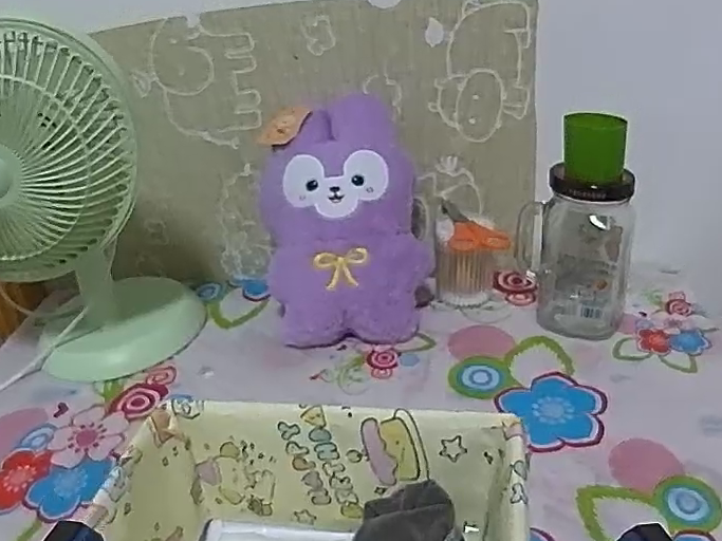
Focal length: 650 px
Is the grey cloth at pixel <406, 538> less likely than the purple plush to fit entirely within the robot hand?
[a] yes [b] no
[b]

If a camera's view just spans the purple plush, would the grey cloth at pixel <406, 538> at that same distance fit inside it too?
[a] yes [b] no
[a]

With pixel x increasing to the right, is the yellow cartoon-print fabric box at pixel <230, 462>'s x-coordinate minus the image centre's x negative or positive?
[a] negative [b] positive
[a]

Moving sideways at a steady speed, the yellow cartoon-print fabric box at pixel <230, 462> would exit the picture quickest by heading which way, right or left?
[a] left [b] right
[a]

